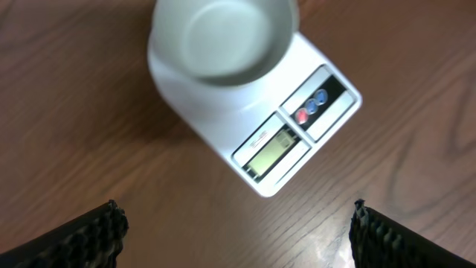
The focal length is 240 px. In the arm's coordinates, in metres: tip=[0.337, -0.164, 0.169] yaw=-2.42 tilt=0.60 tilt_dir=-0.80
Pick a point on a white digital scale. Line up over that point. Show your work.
White digital scale: at (266, 121)
Going straight down, the gripper lands at: (243, 187)
Error right in the picture ≈ 0.024 m
Error up in the picture ≈ 0.070 m
Picture right, in the arm's axes = (cos(yaw), sin(yaw)) = (cos(-2.42), sin(-2.42)) = (-0.751, -0.661)
Picture up, in the arm's axes = (-sin(yaw), cos(yaw)) = (0.661, -0.751)
Move = error right × picture right + error up × picture up = 0.024 × (-0.751, -0.661) + 0.070 × (0.661, -0.751) = (0.028, -0.068) m
Goal = tip + move = (0.337, -0.164) + (0.028, -0.068) = (0.365, -0.232) m
Distance to move = √(0.028² + (-0.068)²) = 0.074 m
Lined up to begin with (within 0.02 m)? 0.074 ≥ 0.02, so no
